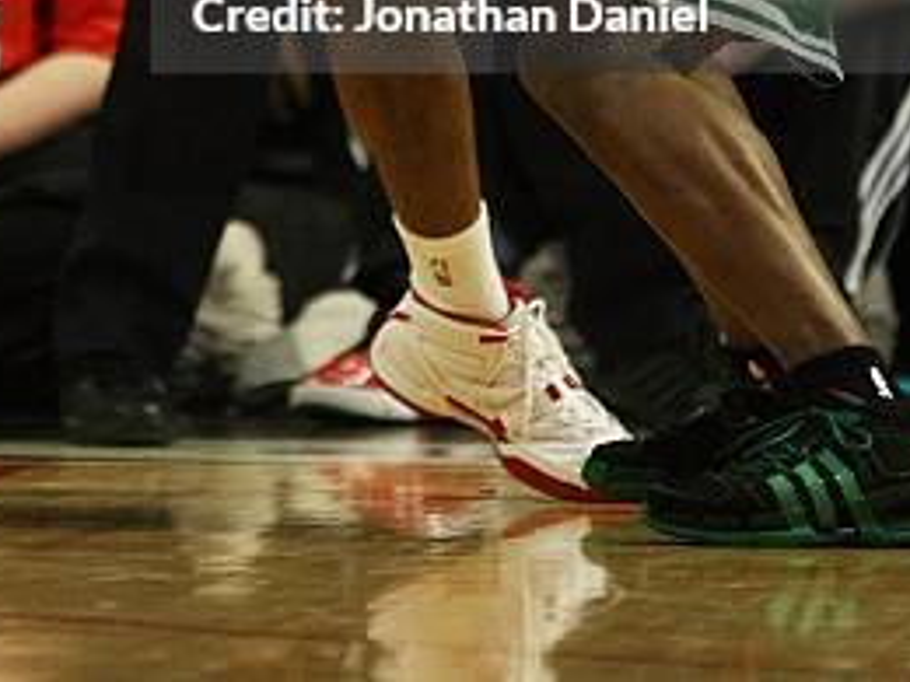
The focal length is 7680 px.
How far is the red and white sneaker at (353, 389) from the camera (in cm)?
1365.6
